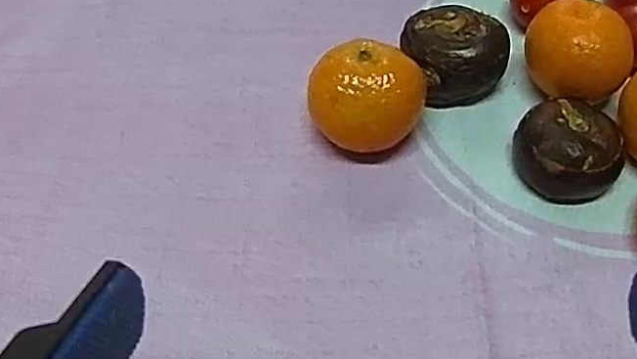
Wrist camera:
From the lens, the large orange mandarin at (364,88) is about 20.8 centimeters away.
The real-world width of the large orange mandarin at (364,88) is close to 4.1 centimeters.
